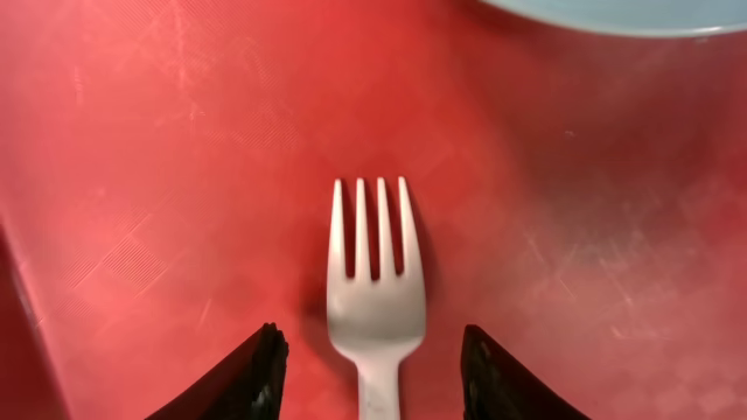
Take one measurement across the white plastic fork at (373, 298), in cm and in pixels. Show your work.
Physical size ≈ 2.6 cm
Edge pixels: (327, 298), (424, 298)
Size in pixels = 424 - 327 = 97 px
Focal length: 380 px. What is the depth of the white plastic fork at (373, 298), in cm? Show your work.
Distance from the camera = focal length · physical size / size in pixels = 380 · 2.6 / 97 = 10.2 cm
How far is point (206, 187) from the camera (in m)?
0.093
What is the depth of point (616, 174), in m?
0.100
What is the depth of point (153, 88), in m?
0.083
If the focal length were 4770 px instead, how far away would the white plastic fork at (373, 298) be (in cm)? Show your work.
Distance from the camera = focal length · physical size / size in pixels = 4770 · 2.6 / 97 = 127.9 cm
